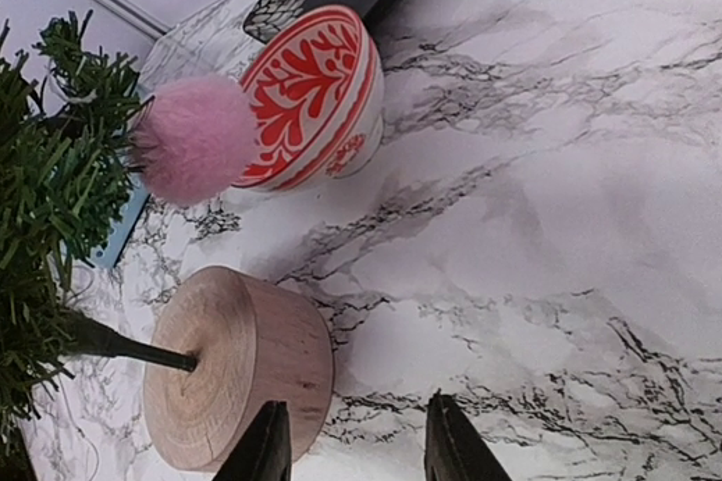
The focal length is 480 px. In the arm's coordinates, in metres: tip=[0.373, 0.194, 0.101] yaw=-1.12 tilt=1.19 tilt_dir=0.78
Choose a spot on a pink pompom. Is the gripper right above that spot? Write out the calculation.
Pink pompom: at (195, 132)
Spot straight below the gripper: (517, 432)
Error right in the image ≈ -0.071 m
Error up in the image ≈ 0.112 m
Image right, in the arm's axes = (cos(yaw), sin(yaw)) = (cos(-1.12), sin(-1.12)) = (0.436, -0.900)
Image up, in the arm's axes = (-sin(yaw), cos(yaw)) = (0.900, 0.436)
Move = error right * image right + error up * image up = -0.071 * (0.436, -0.900) + 0.112 * (0.900, 0.436) = (0.070, 0.113) m
New position = tip + move = (0.373, 0.194) + (0.070, 0.113) = (0.443, 0.307) m
Distance to move = sqrt(0.070^2 + 0.113^2) = 0.133 m
Lined up (within 0.02 m)? 0.133 >= 0.02, so no
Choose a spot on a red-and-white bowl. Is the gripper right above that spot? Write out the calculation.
Red-and-white bowl: at (313, 85)
Spot straight below the gripper: (517, 432)
Error right in the image ≈ -0.085 m
Error up in the image ≈ 0.212 m
Image right, in the arm's axes = (cos(yaw), sin(yaw)) = (cos(-1.12), sin(-1.12)) = (0.436, -0.900)
Image up, in the arm's axes = (-sin(yaw), cos(yaw)) = (0.900, 0.436)
Move = error right * image right + error up * image up = -0.085 * (0.436, -0.900) + 0.212 * (0.900, 0.436) = (0.154, 0.169) m
New position = tip + move = (0.373, 0.194) + (0.154, 0.169) = (0.527, 0.363) m
Distance to move = sqrt(0.154^2 + 0.169^2) = 0.229 m
Lined up (within 0.02 m)? 0.229 >= 0.02, so no
